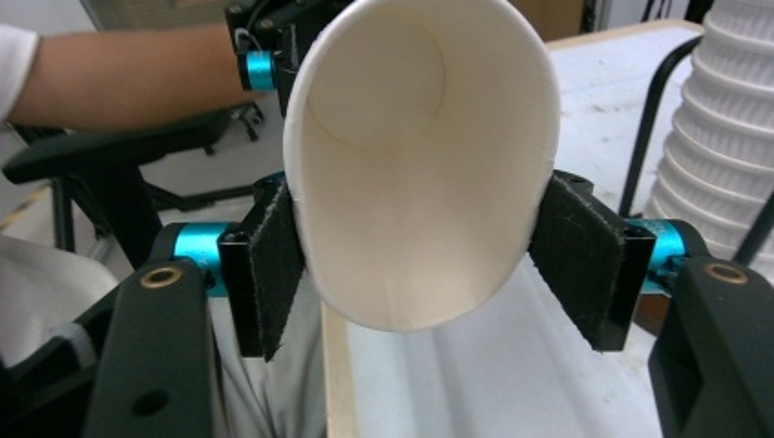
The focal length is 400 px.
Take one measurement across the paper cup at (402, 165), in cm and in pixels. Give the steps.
True span ≈ 6.0 cm
Opposite edges: (285, 165), (552, 165)
Span in pixels = 552 − 285 = 267 px
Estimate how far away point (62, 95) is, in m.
0.354
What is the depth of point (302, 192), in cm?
8.6
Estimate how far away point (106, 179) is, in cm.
42.0
